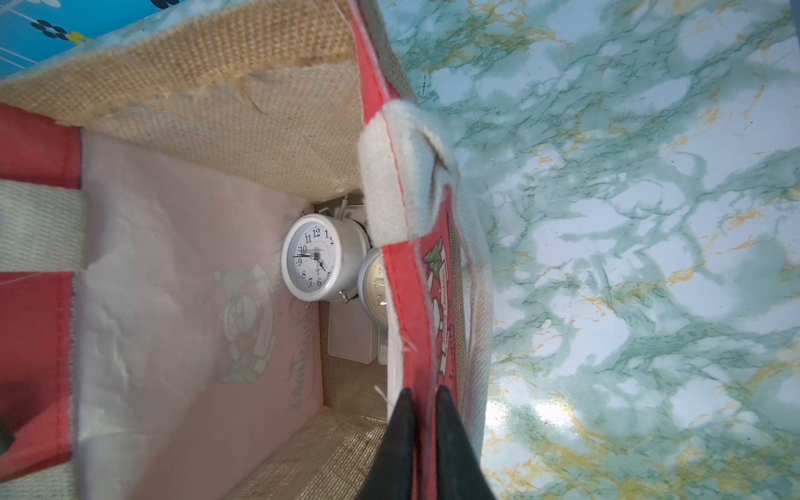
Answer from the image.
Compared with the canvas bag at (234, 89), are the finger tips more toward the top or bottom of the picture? bottom
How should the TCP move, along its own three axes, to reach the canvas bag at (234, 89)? left 79 millimeters; up 90 millimeters; forward 74 millimeters
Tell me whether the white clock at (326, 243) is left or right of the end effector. left
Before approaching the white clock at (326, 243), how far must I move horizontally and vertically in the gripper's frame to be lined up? left 82 millimeters; down 26 millimeters
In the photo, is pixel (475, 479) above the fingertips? no
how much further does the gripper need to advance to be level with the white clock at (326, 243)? 168 millimeters
